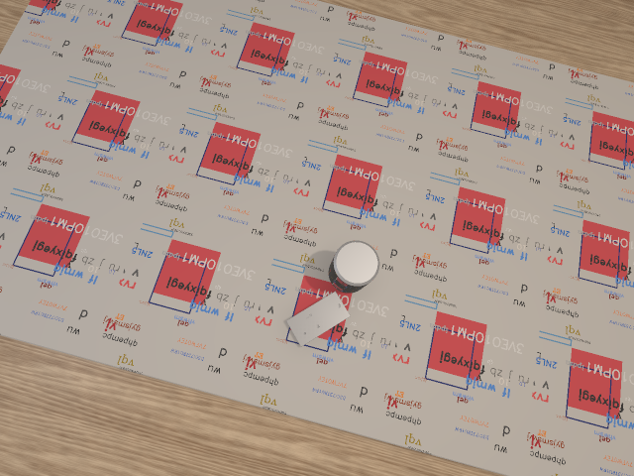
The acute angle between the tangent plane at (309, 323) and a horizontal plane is 1°.
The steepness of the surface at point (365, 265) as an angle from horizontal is 0°.
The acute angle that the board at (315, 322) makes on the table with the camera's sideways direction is 31°.
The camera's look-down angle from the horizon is 75°.
